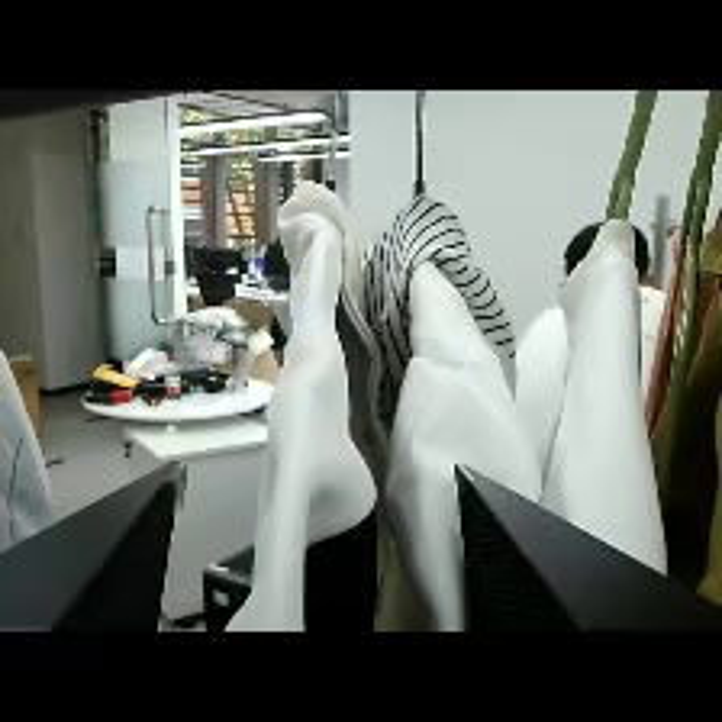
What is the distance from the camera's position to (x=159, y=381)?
3.739 m
